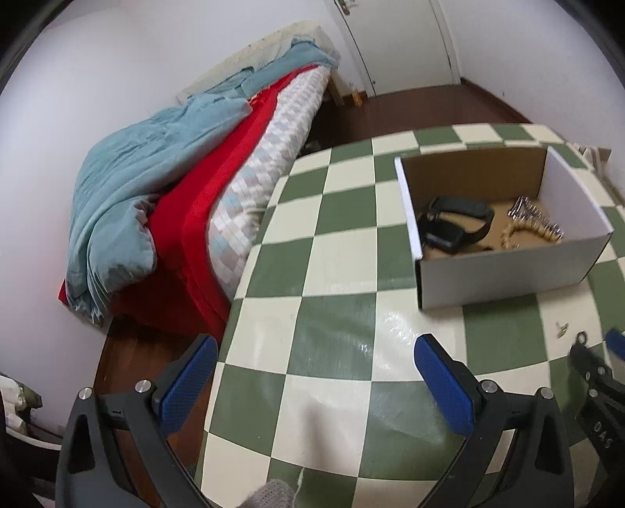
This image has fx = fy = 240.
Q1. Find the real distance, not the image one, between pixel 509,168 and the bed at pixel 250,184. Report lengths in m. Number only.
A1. 0.411

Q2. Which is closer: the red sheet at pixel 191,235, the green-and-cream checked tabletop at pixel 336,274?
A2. green-and-cream checked tabletop

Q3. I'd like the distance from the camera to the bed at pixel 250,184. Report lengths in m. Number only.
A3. 0.423

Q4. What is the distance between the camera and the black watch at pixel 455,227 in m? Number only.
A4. 0.179

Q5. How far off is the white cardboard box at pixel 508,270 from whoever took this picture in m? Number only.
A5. 0.120

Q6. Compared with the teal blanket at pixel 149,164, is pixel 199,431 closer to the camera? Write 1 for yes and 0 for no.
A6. 0

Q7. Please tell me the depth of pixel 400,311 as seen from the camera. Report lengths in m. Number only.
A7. 0.188

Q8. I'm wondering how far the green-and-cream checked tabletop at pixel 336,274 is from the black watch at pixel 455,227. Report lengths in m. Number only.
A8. 0.122

